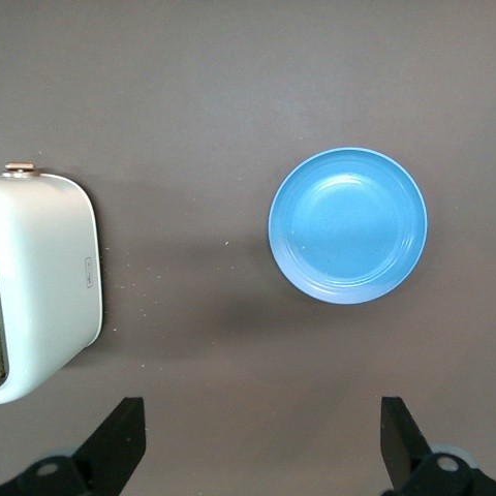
Needed: the hand-frame displacement taking the fingertips to the white toaster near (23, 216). Answer in a sentence.
Using the gripper's own axes, the move from the fingertips to the white toaster is 24.2 cm to the left, 7.7 cm up and 21.9 cm forward.
What move in the gripper's own frame would carry the fingertips to the blue plate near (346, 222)? Answer in a sentence.
To touch the blue plate, the robot must shift its gripper 8.3 cm to the right, 6.9 cm up and 35.9 cm forward.
